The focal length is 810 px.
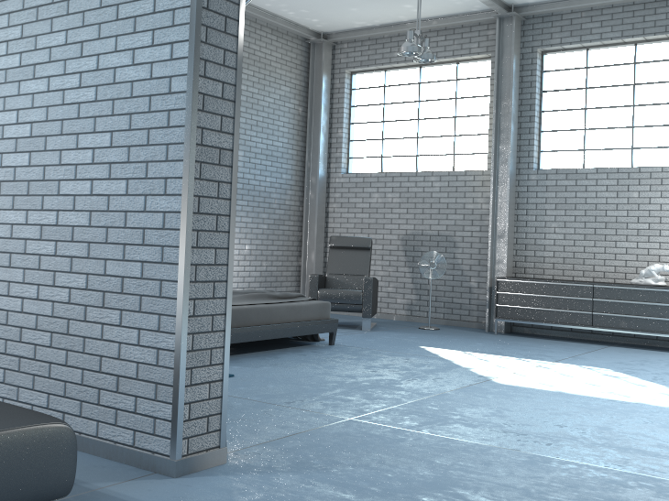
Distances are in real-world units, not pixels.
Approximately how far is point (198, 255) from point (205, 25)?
968 mm

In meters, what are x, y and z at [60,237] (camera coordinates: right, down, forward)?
(-1.29, -0.06, 3.76)

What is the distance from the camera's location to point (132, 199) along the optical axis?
3499 mm

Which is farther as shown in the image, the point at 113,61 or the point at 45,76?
the point at 45,76

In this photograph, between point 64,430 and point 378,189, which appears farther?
point 378,189

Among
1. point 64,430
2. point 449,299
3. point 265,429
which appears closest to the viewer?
point 64,430

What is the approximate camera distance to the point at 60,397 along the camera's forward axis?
147 inches

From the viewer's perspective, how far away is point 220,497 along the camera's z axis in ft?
10.2

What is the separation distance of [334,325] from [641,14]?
5.13 meters

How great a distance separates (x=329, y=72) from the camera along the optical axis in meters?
11.6

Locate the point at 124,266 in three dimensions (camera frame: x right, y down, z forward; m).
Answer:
(-0.92, 0.07, 3.52)

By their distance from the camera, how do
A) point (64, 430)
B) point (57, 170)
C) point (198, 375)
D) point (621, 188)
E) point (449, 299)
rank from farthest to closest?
point (449, 299) → point (621, 188) → point (57, 170) → point (198, 375) → point (64, 430)

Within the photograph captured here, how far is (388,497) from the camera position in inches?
127

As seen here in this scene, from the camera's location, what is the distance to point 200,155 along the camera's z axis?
11.1 feet

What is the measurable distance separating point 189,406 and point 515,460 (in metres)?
1.58

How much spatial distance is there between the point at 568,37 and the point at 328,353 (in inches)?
203

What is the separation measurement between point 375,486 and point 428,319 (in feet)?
22.3

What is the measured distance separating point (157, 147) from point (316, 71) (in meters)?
8.48

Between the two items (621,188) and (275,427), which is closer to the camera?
(275,427)

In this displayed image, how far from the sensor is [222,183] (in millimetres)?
3493

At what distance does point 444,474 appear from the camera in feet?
11.8

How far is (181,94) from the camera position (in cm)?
335

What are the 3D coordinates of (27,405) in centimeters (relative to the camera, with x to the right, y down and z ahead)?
(-148, 75, 387)
